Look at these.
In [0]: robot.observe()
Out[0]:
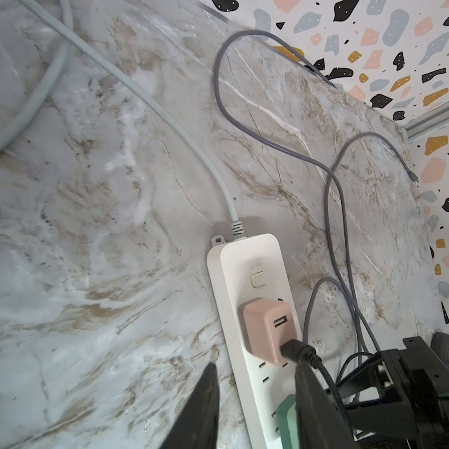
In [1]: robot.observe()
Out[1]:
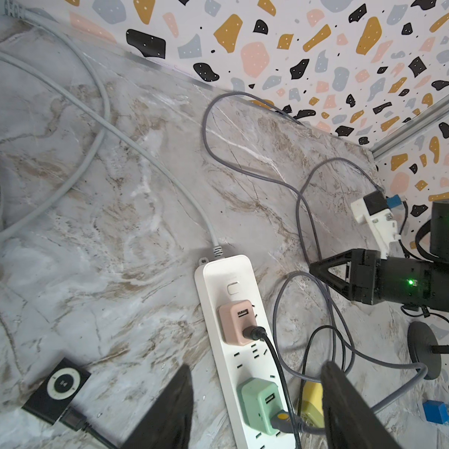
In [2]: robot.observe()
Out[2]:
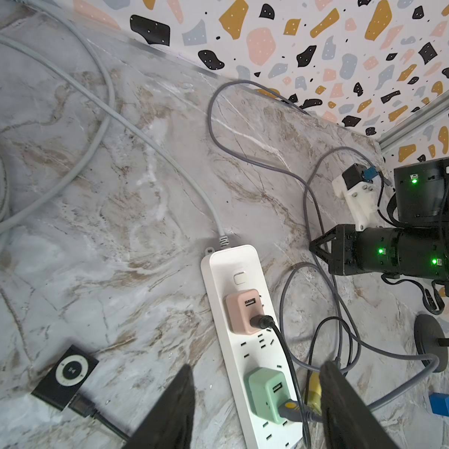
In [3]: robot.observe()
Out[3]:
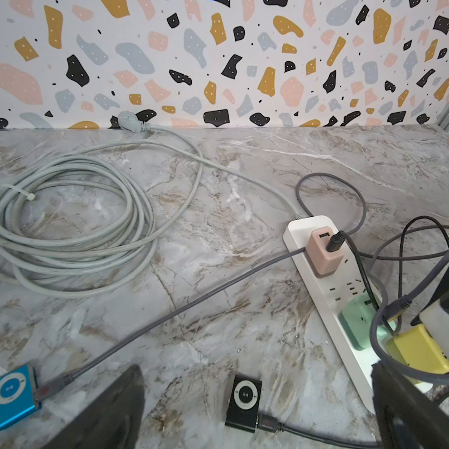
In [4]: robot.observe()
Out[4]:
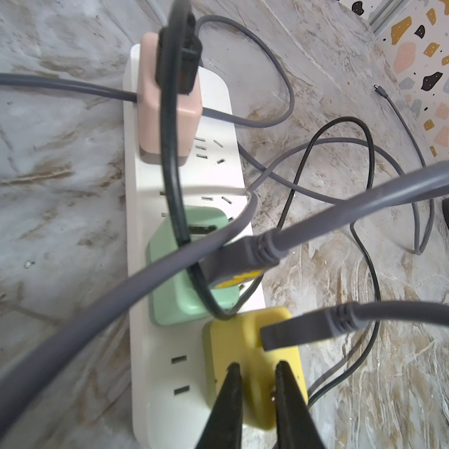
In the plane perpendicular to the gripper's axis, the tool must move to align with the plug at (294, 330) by 0.5 inches to the right and 1.0 inches up.
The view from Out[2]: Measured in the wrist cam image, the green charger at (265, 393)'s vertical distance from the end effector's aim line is 6.3 inches down.
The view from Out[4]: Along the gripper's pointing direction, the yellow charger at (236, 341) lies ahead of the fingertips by 0.4 inches.
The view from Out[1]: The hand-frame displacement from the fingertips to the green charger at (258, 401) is 0.1 inches to the right, 6.6 inches down and 3.7 inches forward.
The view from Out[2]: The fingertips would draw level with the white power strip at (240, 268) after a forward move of 8.1 inches.
